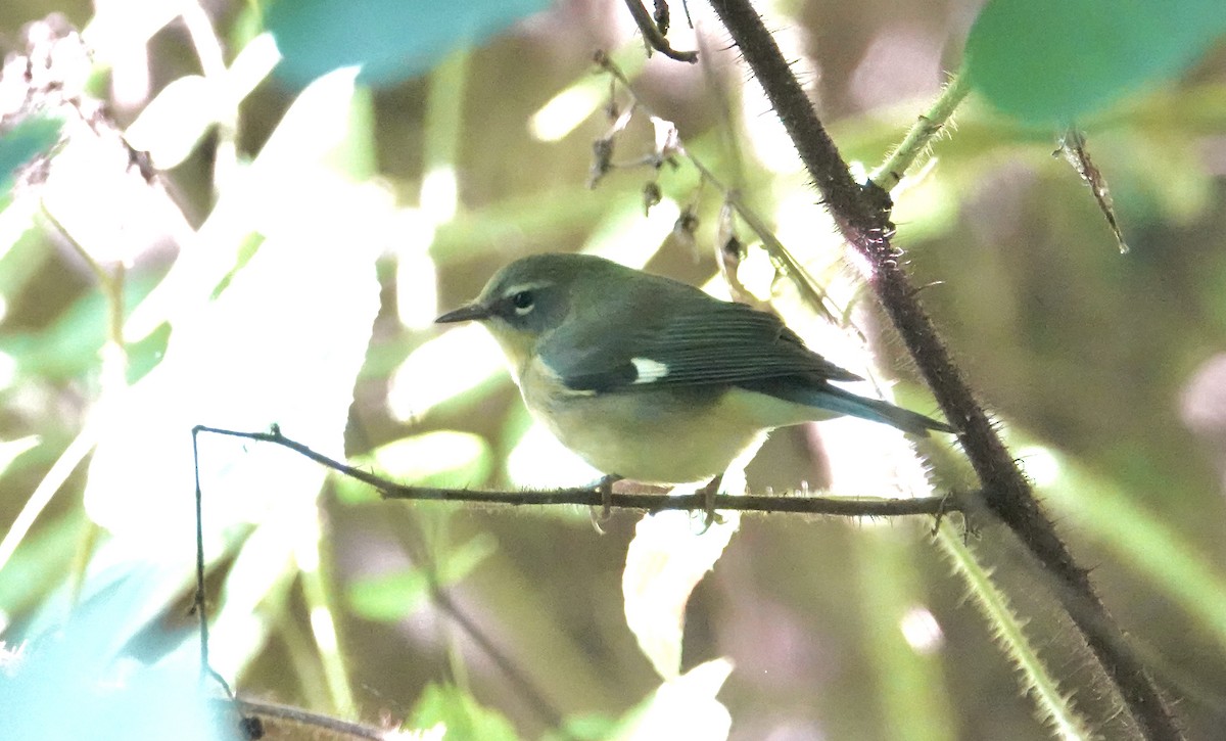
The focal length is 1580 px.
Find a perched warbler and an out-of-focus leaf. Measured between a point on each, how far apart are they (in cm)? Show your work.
Perched warbler: at (656, 368), depth ≈ 40.9 cm
Out-of-focus leaf: at (251, 373), depth ≈ 35.0 cm
Gap in the image plane ≈ 9.1 cm
Depth gap = 40.9 − 35.0 = 5.9 cm
Distance = √(gap in the image plane² + depth gap²) = √(9.1² + 5.9²) = 10.8 cm
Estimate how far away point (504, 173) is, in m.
0.590
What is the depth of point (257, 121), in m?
0.519
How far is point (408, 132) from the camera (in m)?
0.568
